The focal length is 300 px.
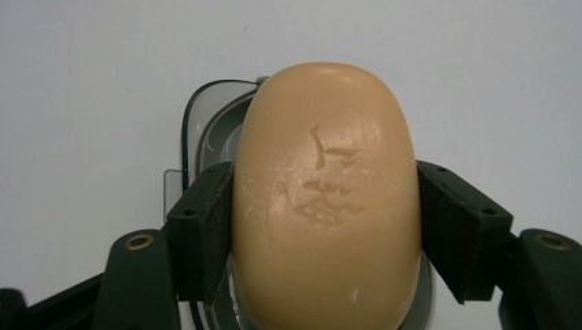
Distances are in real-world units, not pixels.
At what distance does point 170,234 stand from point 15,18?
281 millimetres

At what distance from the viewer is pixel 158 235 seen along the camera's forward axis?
0.068 meters

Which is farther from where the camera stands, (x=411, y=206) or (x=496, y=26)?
(x=496, y=26)

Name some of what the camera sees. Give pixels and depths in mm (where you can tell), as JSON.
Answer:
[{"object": "tan soap bar", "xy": [327, 200], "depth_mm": 77}, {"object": "clear soap dish", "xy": [206, 131]}]

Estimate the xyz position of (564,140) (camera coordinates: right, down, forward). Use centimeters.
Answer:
(17.8, -1.6, 19.3)

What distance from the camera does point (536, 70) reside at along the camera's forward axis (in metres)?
0.222

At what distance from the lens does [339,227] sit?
7.5 cm

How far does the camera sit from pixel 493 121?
0.652 ft

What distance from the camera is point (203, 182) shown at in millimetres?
85

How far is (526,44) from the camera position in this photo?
9.24 inches

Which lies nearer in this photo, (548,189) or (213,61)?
(548,189)

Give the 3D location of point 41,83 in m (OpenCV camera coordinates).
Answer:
(-0.171, -0.056, 0.203)

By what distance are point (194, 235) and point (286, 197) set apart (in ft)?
0.081

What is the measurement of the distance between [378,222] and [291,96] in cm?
4.3

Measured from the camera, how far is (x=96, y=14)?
0.237 meters

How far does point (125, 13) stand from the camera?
239 mm

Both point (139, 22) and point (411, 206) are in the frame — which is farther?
point (139, 22)

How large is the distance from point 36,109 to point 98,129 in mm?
47
